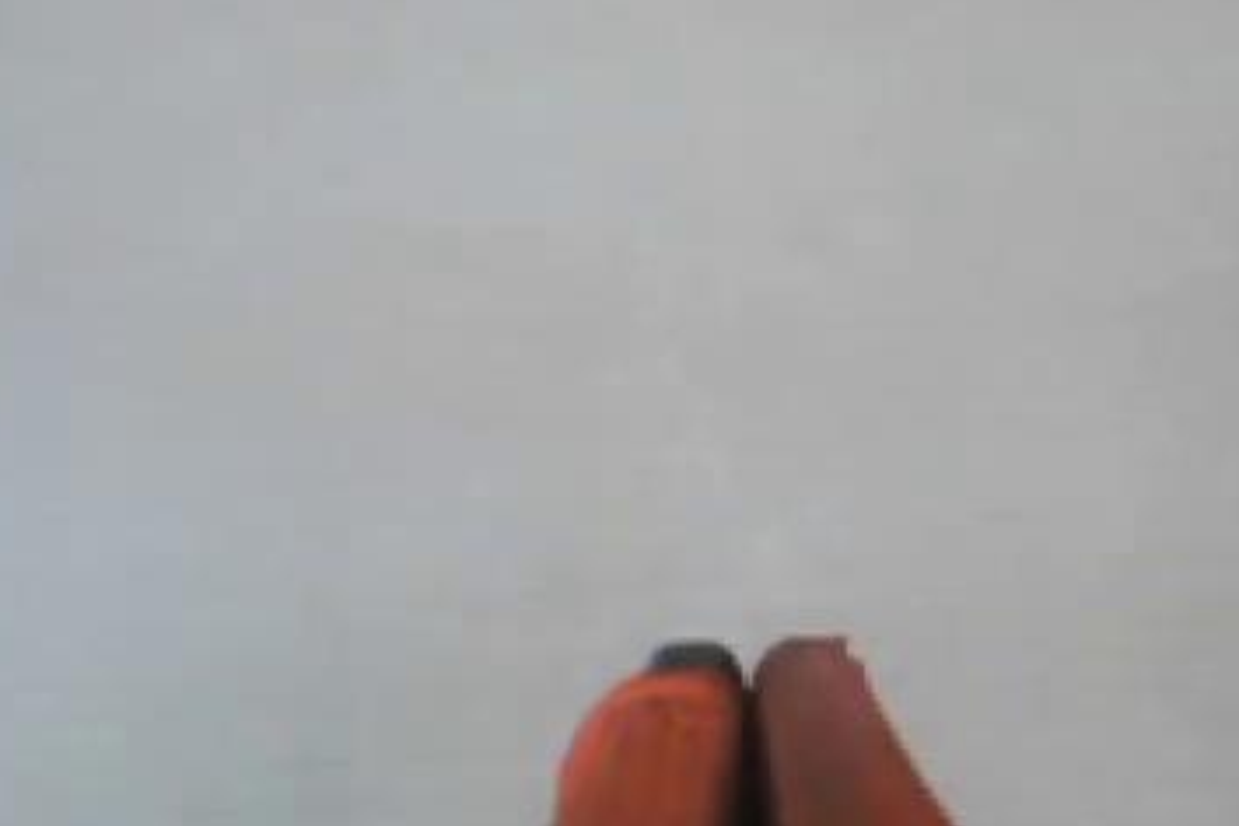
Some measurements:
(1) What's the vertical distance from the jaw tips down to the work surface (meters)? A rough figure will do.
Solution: 0.16 meters.
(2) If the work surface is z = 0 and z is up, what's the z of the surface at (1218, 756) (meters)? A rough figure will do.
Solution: 0.00 meters.
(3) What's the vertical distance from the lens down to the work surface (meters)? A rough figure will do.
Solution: 0.28 meters.
